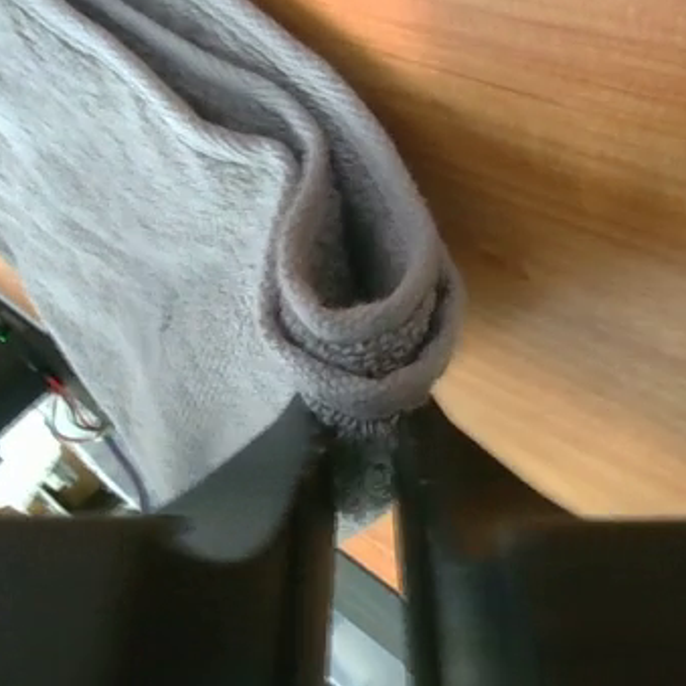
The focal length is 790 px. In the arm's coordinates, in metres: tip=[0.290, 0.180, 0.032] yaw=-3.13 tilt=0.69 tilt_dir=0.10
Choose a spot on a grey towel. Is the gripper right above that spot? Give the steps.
Grey towel: at (142, 213)
Going straight down, the gripper lands at: (429, 309)
Gap right in the picture ≈ -0.063 m
Gap up in the picture ≈ 0.002 m
Picture right, in the arm's axes = (cos(yaw), sin(yaw)) = (cos(-3.13), sin(-3.13)) = (-1.000, -0.012)
Picture up, in the arm's axes = (-sin(yaw), cos(yaw)) = (0.012, -1.000)
Move = gap right × picture right + gap up × picture up = -0.063 × (-1.000, -0.012) + 0.002 × (0.012, -1.000) = (0.063, -0.001) m
New position = tip + move = (0.290, 0.180) + (0.063, -0.001) = (0.353, 0.179) m
Length of the move = √(0.063² + (-0.001)²) = 0.063 m
Lined up (within 0.02 m)? 0.063 ≥ 0.02, so no
